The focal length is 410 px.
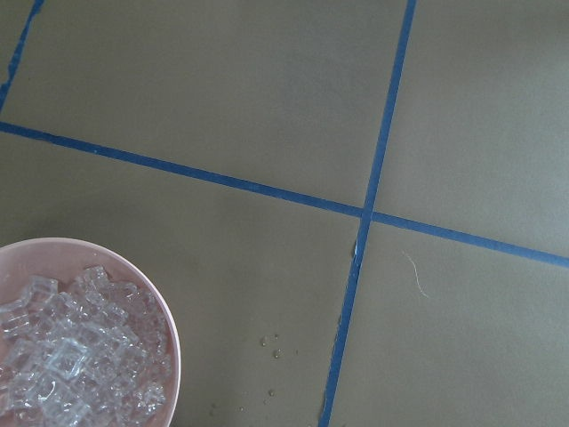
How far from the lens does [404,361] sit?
0.41 m

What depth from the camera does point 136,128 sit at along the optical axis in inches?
16.99

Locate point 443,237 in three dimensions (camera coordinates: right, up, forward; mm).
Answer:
(163, -26, 427)

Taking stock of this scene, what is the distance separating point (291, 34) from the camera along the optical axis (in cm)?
45.6

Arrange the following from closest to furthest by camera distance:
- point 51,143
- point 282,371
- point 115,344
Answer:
point 115,344
point 282,371
point 51,143

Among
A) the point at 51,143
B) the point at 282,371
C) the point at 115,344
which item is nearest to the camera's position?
the point at 115,344

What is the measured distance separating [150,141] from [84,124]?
0.07 meters

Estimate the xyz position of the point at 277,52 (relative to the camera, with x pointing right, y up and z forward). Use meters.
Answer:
(-0.009, 0.176, 0.452)

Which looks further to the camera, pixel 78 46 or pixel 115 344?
pixel 78 46

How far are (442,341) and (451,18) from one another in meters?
0.36

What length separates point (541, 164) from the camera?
445mm

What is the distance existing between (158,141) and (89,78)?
0.339ft

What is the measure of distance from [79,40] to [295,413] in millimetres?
447

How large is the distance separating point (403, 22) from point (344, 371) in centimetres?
38.3

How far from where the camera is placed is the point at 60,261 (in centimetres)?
35.5

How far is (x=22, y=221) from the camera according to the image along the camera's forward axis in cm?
41.1

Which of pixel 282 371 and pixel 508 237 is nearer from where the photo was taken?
pixel 282 371

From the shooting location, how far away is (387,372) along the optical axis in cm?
40.2

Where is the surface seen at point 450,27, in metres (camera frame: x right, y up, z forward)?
(0.187, 0.210, 0.466)

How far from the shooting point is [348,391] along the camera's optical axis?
0.40 meters

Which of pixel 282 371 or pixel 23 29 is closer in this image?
pixel 282 371

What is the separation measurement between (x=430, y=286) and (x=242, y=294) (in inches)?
7.51

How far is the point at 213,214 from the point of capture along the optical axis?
16.55 inches
